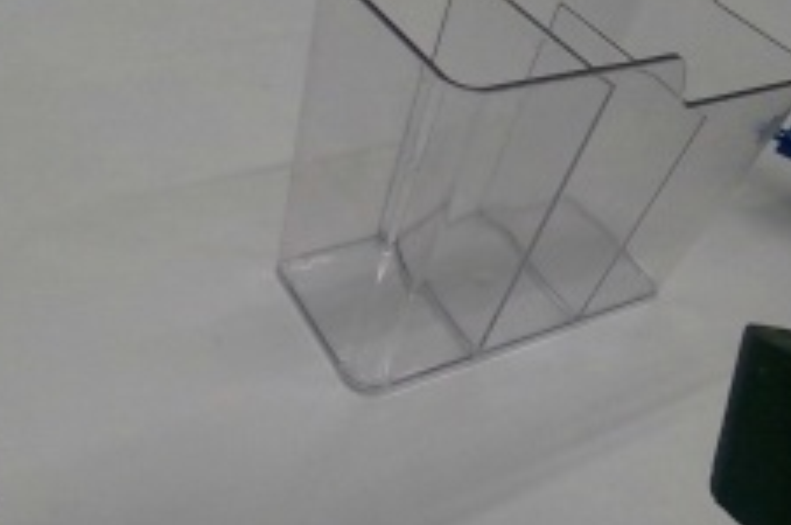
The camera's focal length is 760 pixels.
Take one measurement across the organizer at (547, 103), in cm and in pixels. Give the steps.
Actual span ≈ 13.4 cm
Opposite edges: (290, 176), (771, 131)
Apparent span = √((771 − 290)² + (176 − 131)²) = 483 px
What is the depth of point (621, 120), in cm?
17.3
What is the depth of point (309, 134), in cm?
20.3
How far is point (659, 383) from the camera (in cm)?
24.1
